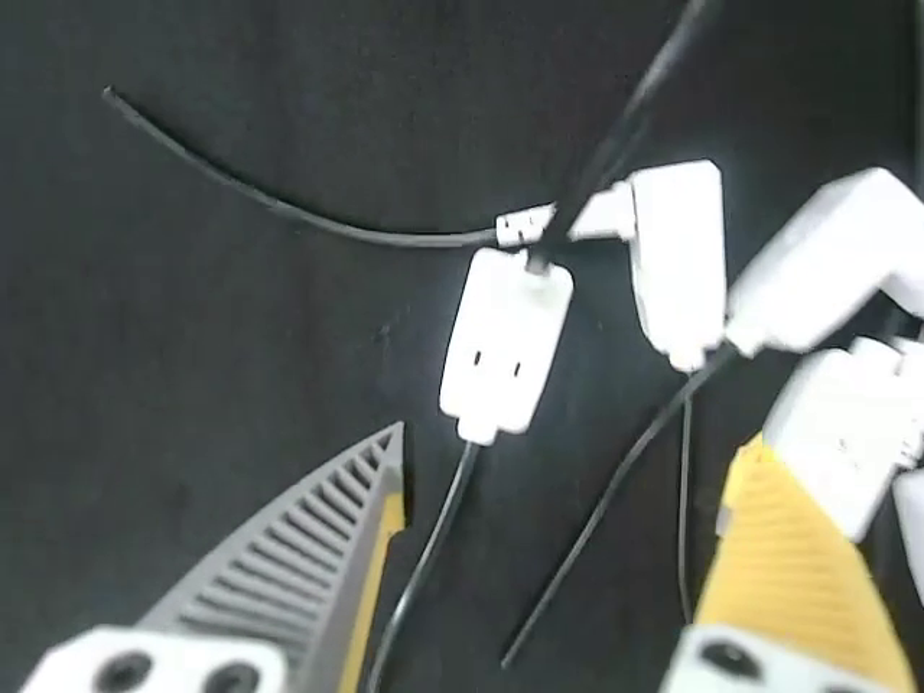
<question>For a 4 centimeters opening, is the white two-slot outlet socket at <498, 348> narrow enough? Write 1 for yes and 0 for no.</question>
<answer>1</answer>
<question>Figure out the length of the white two-slot outlet socket at <498, 348>.</question>
<answer>5.7 centimeters</answer>
<question>How much distance separates the camera from the white two-slot outlet socket at <498, 348>?</question>
<answer>18.3 centimeters</answer>
